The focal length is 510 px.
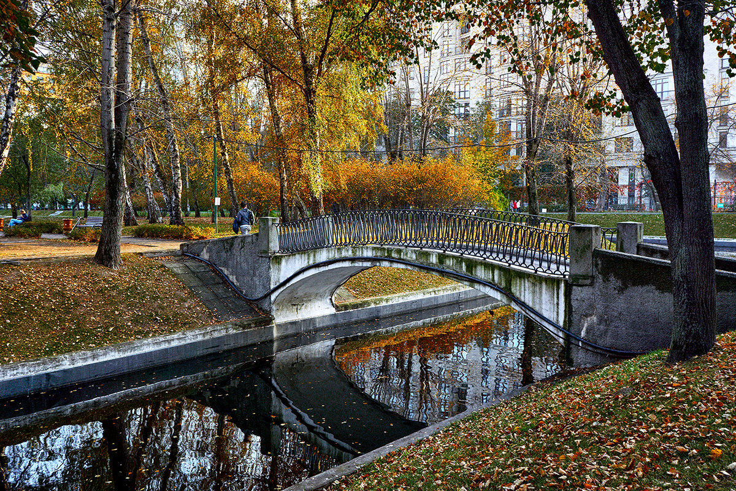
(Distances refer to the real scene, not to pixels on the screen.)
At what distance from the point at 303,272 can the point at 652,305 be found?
9667 mm

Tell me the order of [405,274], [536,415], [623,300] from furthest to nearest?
[405,274], [623,300], [536,415]

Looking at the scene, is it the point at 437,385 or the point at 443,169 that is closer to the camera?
the point at 437,385

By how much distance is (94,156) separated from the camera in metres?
29.9

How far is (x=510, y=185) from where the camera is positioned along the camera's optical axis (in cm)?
4131

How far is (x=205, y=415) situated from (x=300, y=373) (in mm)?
3338

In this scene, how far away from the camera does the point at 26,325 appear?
11.9m

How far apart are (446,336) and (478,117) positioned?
3483 centimetres

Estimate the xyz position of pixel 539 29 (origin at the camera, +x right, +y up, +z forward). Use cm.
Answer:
(715, 899, 2128)

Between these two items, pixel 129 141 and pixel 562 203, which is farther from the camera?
pixel 562 203

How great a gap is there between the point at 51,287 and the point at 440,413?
1065cm

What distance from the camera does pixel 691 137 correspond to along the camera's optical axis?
635 cm

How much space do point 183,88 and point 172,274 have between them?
11556mm

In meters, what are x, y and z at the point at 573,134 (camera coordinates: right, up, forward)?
(8.32, 4.50, 20.62)

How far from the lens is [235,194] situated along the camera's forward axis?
2583cm

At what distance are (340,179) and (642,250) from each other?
13.6 metres

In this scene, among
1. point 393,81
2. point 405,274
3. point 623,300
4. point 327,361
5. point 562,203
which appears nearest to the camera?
point 623,300

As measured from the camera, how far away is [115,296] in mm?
14266

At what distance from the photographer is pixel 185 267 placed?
17.4 m

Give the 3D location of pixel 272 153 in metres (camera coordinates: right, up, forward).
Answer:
(-5.45, 5.28, 29.17)

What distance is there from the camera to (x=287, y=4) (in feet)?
65.3

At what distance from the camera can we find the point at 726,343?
263 inches

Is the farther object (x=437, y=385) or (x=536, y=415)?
(x=437, y=385)
